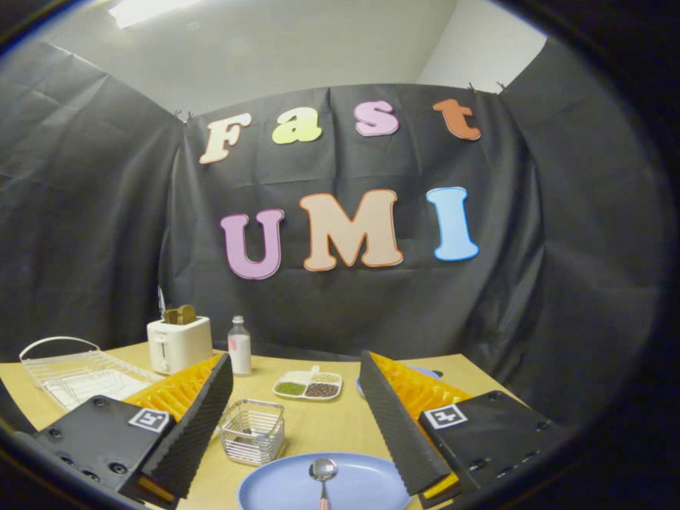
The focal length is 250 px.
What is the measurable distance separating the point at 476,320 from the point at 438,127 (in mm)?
917

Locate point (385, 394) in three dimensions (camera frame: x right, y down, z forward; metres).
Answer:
(0.024, 0.072, 0.098)

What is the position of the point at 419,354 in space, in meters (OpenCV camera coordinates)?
(0.298, 0.399, 0.811)

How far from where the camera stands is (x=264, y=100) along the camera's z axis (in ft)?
3.798

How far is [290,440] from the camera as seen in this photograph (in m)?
0.317

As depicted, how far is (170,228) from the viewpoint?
99.8 cm

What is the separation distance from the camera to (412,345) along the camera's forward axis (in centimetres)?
82.9

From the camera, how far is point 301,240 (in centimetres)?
96.5

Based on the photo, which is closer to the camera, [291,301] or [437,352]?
[437,352]

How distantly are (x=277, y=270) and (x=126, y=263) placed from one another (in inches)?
24.67

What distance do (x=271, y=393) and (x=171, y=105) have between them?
84.73 inches

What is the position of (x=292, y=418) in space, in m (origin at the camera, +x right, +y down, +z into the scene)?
(-0.079, 0.373, 0.397)

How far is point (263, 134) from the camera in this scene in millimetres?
1087

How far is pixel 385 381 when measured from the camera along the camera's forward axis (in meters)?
0.106

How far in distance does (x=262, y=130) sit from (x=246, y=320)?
1054mm

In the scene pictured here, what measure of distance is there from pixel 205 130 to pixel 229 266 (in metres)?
0.946

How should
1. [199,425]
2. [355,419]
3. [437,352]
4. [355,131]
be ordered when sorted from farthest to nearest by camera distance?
1. [355,131]
2. [437,352]
3. [355,419]
4. [199,425]

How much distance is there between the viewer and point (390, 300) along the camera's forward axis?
34.89 inches

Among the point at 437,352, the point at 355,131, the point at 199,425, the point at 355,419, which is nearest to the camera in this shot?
the point at 199,425

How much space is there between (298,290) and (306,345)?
260mm

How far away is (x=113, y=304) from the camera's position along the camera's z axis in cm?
62.7

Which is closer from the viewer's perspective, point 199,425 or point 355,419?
point 199,425

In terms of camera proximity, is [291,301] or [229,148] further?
[229,148]
